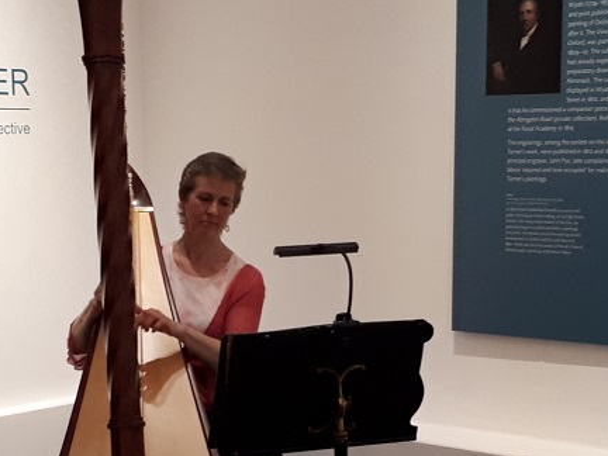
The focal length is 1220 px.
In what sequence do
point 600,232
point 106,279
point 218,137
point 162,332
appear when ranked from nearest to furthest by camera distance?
point 106,279, point 162,332, point 600,232, point 218,137

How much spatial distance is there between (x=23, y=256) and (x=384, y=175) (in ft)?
4.26

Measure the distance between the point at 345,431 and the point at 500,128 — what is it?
1620mm

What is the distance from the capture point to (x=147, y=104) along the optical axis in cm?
469

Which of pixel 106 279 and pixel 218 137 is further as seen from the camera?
pixel 218 137

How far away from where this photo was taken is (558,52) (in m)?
3.61

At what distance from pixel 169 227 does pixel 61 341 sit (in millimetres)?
653

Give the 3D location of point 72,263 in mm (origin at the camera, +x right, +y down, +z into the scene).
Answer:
(-842, 130, 4387)

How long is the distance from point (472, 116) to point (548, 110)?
259 mm

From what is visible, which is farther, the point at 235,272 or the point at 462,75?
the point at 462,75

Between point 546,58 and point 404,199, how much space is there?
67 cm

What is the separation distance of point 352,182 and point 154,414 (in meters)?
1.83

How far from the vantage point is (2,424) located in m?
4.08

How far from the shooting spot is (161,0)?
460cm

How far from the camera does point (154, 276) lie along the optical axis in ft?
8.43

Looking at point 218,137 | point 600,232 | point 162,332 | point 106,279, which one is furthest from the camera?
point 218,137

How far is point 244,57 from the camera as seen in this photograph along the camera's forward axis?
14.3ft

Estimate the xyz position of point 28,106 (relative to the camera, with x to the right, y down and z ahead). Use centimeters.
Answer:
(-97, -43, 424)

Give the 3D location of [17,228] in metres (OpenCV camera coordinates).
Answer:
(-1.00, 0.00, 4.22)

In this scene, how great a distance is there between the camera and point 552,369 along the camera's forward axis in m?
3.75

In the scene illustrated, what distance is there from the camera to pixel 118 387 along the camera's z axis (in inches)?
69.8

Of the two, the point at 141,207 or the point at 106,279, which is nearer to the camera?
the point at 106,279

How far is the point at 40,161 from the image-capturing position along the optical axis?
14.0 feet
